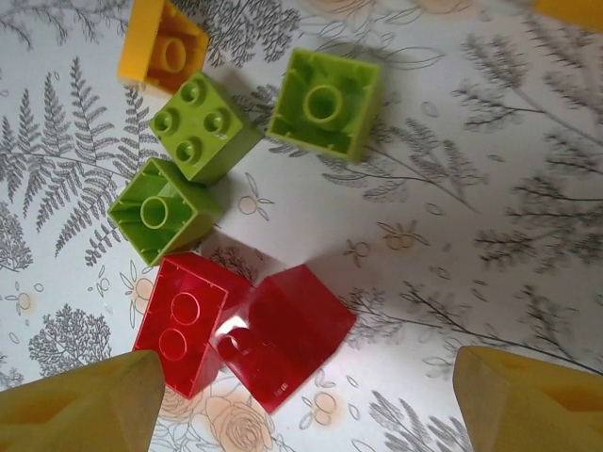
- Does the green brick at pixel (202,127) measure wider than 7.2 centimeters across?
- nope
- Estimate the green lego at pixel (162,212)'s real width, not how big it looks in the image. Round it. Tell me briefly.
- Width-wise, the green lego at pixel (162,212) comes in at 4 centimeters.
